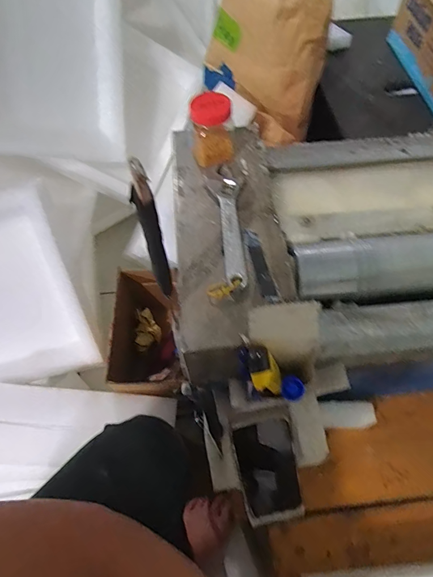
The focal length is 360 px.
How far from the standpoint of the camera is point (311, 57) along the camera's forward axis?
37.55 inches

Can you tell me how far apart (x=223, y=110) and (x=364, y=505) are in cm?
60.2

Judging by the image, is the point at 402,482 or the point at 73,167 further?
the point at 73,167

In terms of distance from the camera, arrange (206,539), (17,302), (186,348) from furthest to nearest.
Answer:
(17,302)
(206,539)
(186,348)

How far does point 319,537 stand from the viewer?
52.7cm

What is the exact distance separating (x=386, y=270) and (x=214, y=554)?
2.029 ft

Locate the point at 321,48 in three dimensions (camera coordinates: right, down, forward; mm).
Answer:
(272, -625, 943)

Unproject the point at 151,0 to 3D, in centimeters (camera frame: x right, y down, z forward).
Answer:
(-19.0, -84.4, 106.1)

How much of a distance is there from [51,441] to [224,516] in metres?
0.375

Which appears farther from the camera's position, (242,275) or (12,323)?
(12,323)

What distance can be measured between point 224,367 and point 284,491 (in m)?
0.315

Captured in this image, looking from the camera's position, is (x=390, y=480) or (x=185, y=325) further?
(x=390, y=480)

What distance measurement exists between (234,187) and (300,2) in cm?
70.1

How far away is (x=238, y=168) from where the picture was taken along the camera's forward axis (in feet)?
1.619

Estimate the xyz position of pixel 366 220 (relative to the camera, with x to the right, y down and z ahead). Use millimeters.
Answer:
(194, -88, 468)

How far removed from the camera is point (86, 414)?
75.0cm

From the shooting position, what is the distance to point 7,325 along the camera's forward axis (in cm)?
90.0

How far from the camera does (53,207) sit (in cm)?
87.4

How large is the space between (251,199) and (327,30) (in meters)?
0.746

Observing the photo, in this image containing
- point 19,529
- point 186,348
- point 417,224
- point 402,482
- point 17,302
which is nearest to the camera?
point 19,529

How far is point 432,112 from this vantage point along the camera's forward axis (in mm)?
932

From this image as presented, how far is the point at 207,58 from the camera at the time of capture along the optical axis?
0.904 metres

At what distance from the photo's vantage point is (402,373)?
1.674 ft
